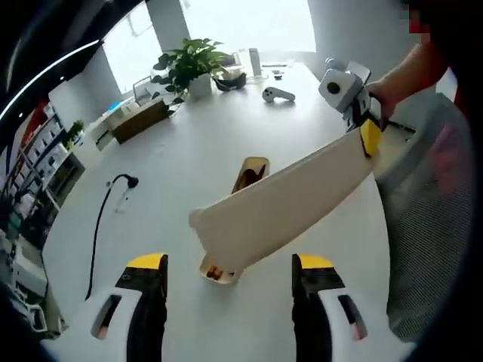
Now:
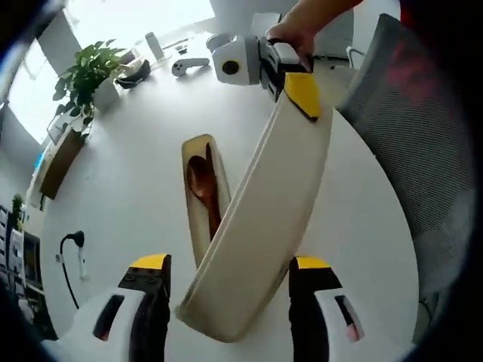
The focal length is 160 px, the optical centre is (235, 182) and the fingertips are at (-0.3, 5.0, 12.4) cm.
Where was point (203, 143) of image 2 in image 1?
[261, 163]
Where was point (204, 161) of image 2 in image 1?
[255, 176]
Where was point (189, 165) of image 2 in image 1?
[243, 174]
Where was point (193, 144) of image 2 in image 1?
[254, 161]
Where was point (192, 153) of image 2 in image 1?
[250, 166]
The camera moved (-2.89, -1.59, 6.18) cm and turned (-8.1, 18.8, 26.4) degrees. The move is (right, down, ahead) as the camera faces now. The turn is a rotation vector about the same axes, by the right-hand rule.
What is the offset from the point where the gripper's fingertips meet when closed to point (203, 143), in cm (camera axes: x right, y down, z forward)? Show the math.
In image 1: (261, 163)
Lens distortion: too large to triangulate
Depth by eye ≈ 22.2 cm
Right of the camera ≈ -4.7 cm
Down from the camera ≈ -5.6 cm
From the fingertips = (right, down, depth) - fingertips = (-4.7, -5.6, 22.2) - (-0.3, 5.0, 12.4) = (-4.4, -10.6, 9.8) cm
Between the fingers? no
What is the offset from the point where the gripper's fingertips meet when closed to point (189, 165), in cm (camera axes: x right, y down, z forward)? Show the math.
In image 1: (243, 174)
Lens distortion: small
With the camera's turn undone = (243, 174) rotated by (8.1, -18.8, -26.4) degrees = (181, 160)
Shift in x = 181 - 189 = -8 px, too small to triangulate
Depth by eye ≈ 21.0 cm
Right of the camera ≈ -6.4 cm
Down from the camera ≈ -2.4 cm
From the fingertips = (right, down, depth) - fingertips = (-6.4, -2.4, 21.0) - (-0.3, 5.0, 12.4) = (-6.1, -7.4, 8.6) cm
Between the fingers? no
